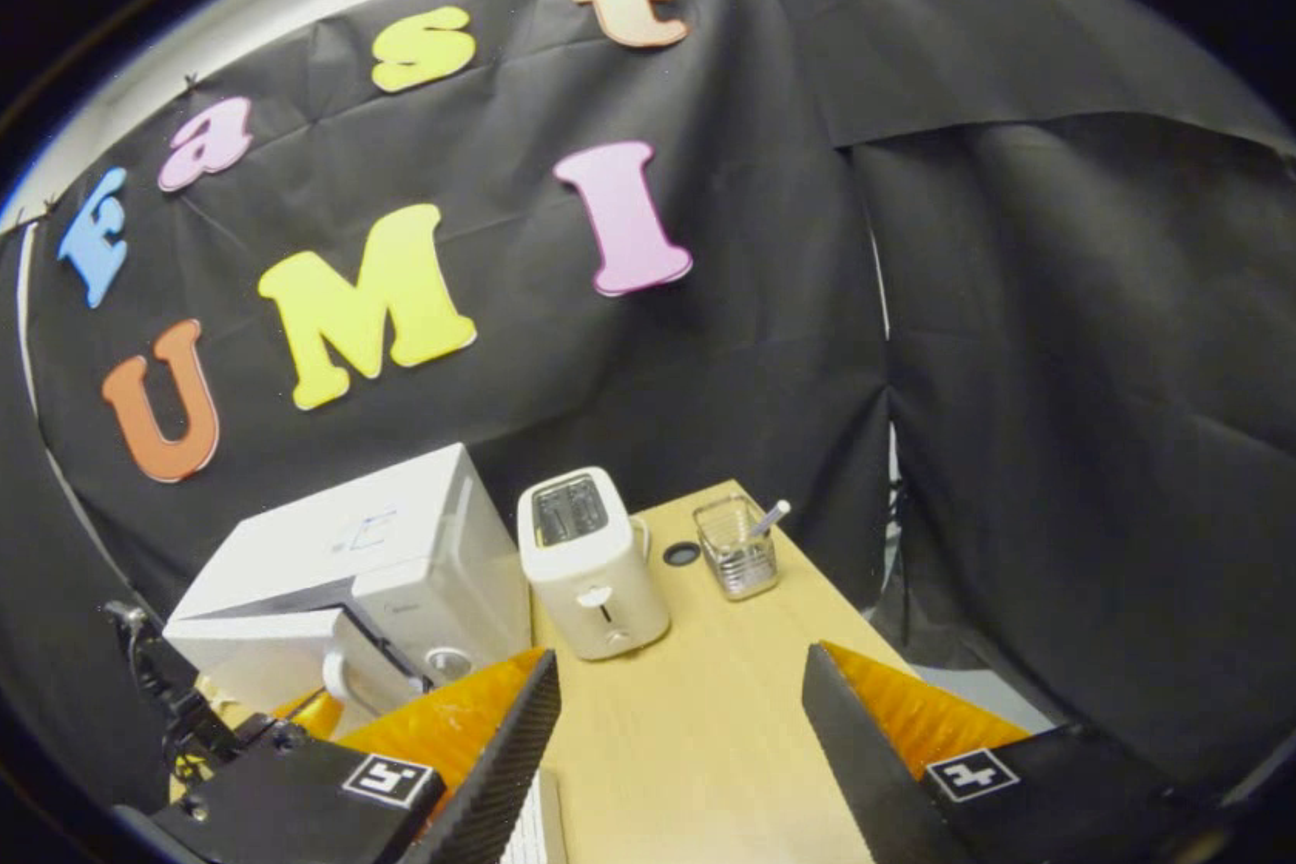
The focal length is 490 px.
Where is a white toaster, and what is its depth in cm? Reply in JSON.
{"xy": [587, 560], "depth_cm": 47.7}
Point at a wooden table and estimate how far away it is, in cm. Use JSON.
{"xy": [702, 823], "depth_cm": 31.8}
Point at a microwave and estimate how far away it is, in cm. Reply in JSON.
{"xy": [371, 553], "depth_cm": 40.6}
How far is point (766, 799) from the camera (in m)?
0.327
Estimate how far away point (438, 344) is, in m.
0.750
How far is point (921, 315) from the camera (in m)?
0.790
